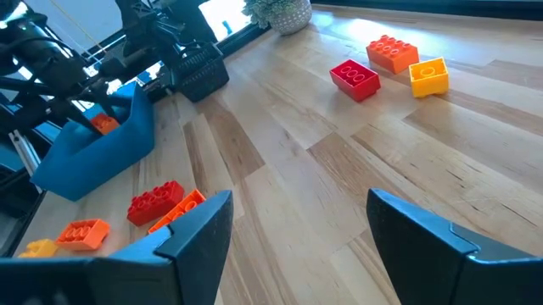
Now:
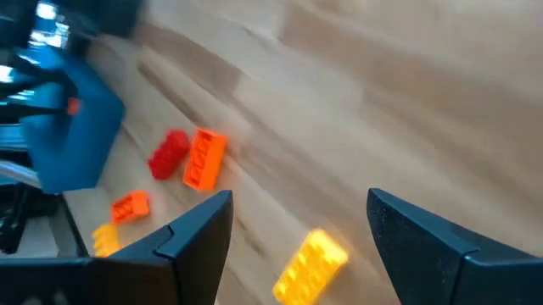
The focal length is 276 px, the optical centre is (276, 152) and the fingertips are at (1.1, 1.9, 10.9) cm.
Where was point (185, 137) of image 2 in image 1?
[180, 193]
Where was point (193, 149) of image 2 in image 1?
[178, 207]
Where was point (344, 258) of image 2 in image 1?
out of view
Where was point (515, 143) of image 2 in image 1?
out of view
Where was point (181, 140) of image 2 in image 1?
[174, 193]
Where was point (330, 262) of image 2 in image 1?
out of view
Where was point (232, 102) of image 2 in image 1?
[240, 182]
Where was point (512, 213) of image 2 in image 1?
out of view
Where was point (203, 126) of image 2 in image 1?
[201, 189]
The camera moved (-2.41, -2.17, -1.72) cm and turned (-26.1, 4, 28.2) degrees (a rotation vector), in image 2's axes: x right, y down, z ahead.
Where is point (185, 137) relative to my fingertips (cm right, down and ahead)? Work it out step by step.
Match in image 1: (180, 193)
Lens distortion: small
With the camera's turn undone = (180, 193) rotated by (26.1, -4, -28.2) degrees = (159, 117)
Shift in x = 159 − 185 = -26 px
Pixels from centre = 159 − 276 = -117 px
Depth = (focal length × move right − pixels from centre × move ahead) / shift = (276 × (-2.41) − (-117) × (-1.72)) / (-26) = (-665.16 − 201.24) / (-26) = -866.4 / (-26) = 33.3 cm
Right of the camera = (x − centre x) × depth / focal length = (185 − 276) × 33.3 / 276 = -11.0 cm
Down from the camera = (y − centre y) × depth / focal length = (137 − 152) × 33.3 / 276 = -1.8 cm
Offset = (right, down, depth) − fingertips = (-11.0, -1.8, 33.3) − (1.1, 1.9, 10.9) = (-12.1, -3.7, 22.4) cm
Would closing now pinch that exact spot? no
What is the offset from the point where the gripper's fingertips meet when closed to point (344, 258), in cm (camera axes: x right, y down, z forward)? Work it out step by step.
Match in image 1: out of view, so can't triangulate
Depth ≈ 21.5 cm
Right of the camera = (x − centre x) × depth / focal length = (344 − 276) × 21.5 / 276 = 5.3 cm
Down from the camera = (y − centre y) × depth / focal length = (258 − 152) × 21.5 / 276 = 8.3 cm
Offset = (right, down, depth) − fingertips = (5.3, 8.3, 21.5) − (1.1, 1.9, 10.9) = (4.2, 6.4, 10.6) cm
Would closing now pinch that exact spot? no
